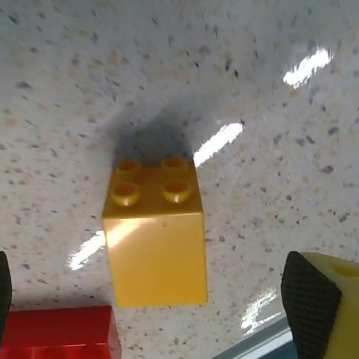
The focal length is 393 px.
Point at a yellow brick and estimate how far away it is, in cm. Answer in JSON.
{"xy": [156, 233], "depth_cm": 12.2}
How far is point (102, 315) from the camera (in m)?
0.17
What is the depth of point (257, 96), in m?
0.14
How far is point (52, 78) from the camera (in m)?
0.14
